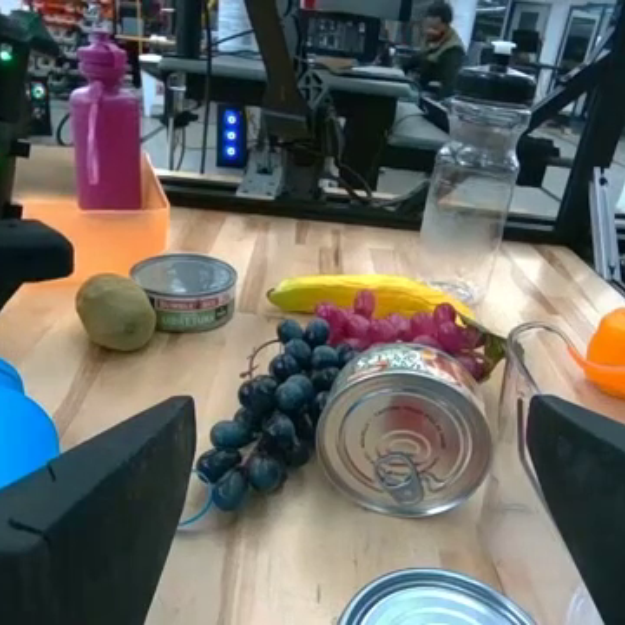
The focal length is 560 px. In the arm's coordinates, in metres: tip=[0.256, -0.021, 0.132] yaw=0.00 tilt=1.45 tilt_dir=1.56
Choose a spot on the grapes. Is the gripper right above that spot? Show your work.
Grapes: at (283, 391)
Spot straight below the gripper: below the image
Gap right in the image ≈ -0.016 m
Gap up in the image ≈ 0.165 m
Image right, in the arm's axes = (cos(yaw), sin(yaw)) = (cos(0.00), sin(0.00)) = (1.000, 0.000)
Image up, in the arm's axes = (-sin(yaw), cos(yaw)) = (0.000, 1.000)
Move = gap right · image right + gap up · image up = -0.016 · (1.000, 0.000) + 0.165 · (0.000, 1.000) = (-0.016, 0.165) m
New position = tip + move = (0.256, -0.021) + (-0.016, 0.165) = (0.240, 0.144) m
Length of the move = √((-0.016)² + 0.165²) = 0.166 m
Lined up (within 0.02 m)? 0.166 ≥ 0.02, so no
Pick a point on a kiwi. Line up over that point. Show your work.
Kiwi: at (115, 309)
Spot straight below the gripper: below the image
Gap right in the image ≈ -0.137 m
Gap up in the image ≈ 0.260 m
Image right, in the arm's axes = (cos(yaw), sin(yaw)) = (cos(0.00), sin(0.00)) = (1.000, 0.000)
Image up, in the arm's axes = (-sin(yaw), cos(yaw)) = (0.000, 1.000)
Move = gap right · image right + gap up · image up = -0.137 · (1.000, 0.000) + 0.260 · (0.000, 1.000) = (-0.137, 0.260) m
New position = tip + move = (0.256, -0.021) + (-0.137, 0.260) = (0.119, 0.239) m
Length of the move = √((-0.137)² + 0.260²) = 0.294 m
Lined up before the move (within 0.02 m)? 0.294 ≥ 0.02, so no
